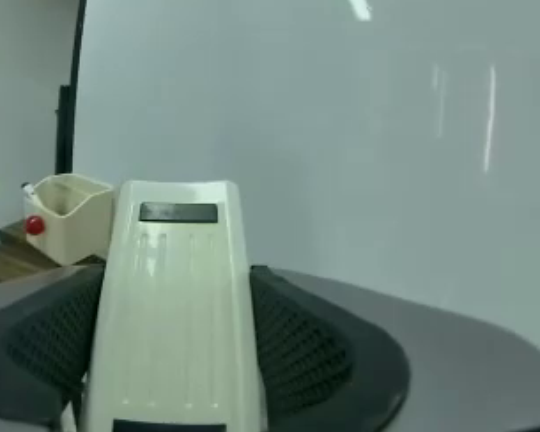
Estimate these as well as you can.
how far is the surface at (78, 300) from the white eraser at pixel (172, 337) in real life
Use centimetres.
3 cm

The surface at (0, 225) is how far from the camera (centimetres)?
135 cm

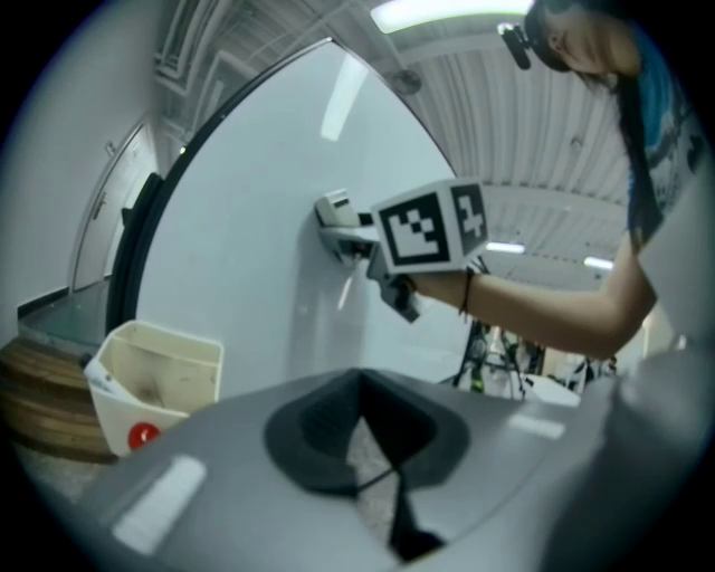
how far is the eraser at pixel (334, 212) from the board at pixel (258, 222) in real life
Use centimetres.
10 cm

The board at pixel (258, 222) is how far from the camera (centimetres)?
19 cm

